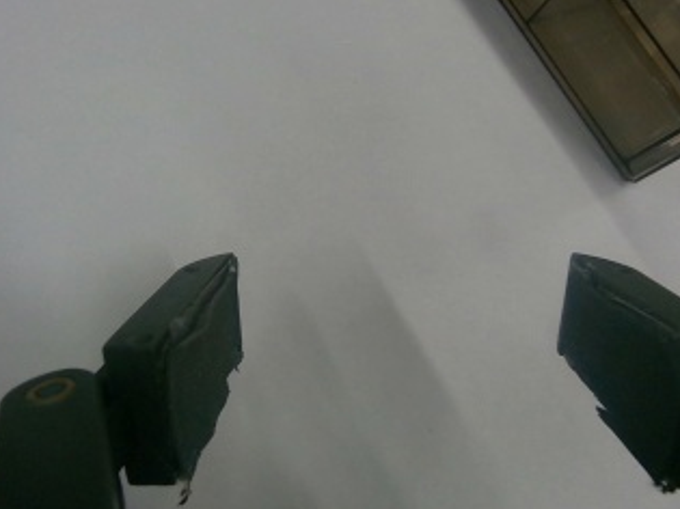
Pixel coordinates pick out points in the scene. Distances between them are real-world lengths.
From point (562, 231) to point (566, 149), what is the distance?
3.9 cm

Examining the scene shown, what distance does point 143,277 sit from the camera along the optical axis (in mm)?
122

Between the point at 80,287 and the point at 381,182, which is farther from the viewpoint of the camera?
the point at 381,182

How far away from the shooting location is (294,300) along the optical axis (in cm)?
13.3

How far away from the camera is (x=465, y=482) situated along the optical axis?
13.3 cm

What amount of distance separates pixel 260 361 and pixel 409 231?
62mm

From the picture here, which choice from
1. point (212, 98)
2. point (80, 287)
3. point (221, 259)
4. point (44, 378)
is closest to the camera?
point (44, 378)

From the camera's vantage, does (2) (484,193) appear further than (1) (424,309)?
Yes

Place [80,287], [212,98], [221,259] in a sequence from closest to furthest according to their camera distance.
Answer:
[221,259], [80,287], [212,98]

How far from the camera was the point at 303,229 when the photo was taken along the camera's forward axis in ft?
0.460

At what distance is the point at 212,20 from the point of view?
0.152 metres

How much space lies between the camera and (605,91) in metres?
0.185

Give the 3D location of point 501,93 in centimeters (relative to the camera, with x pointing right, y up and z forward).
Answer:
(6.5, 6.5, 18.6)

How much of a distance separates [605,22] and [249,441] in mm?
193

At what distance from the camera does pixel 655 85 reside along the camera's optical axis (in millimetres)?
169

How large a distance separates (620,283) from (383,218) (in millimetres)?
79

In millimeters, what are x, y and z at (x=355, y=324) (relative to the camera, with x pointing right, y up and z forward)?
(5, -20, 136)

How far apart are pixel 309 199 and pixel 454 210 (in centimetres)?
5.1

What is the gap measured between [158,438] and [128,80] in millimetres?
109

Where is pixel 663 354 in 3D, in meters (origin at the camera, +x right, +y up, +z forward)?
(0.048, -0.015, 0.067)

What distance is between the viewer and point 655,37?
0.164 m

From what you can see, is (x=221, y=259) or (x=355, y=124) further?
(x=355, y=124)

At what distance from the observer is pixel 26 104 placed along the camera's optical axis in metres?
0.126
